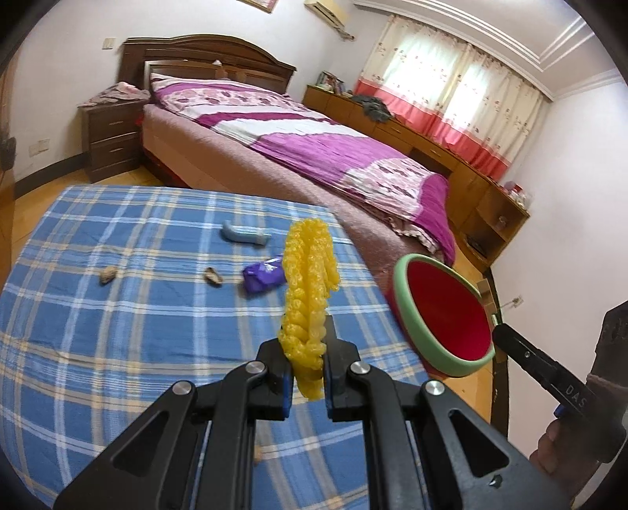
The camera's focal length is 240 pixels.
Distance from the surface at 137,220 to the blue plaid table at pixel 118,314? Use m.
0.162
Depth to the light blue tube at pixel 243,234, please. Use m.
0.330
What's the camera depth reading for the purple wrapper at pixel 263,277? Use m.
0.274
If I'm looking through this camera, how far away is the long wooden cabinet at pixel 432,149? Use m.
2.462
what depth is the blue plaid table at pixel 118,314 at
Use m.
0.185
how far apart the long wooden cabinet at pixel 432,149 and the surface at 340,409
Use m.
3.134
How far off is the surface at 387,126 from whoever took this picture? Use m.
2.605
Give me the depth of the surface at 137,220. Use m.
0.285
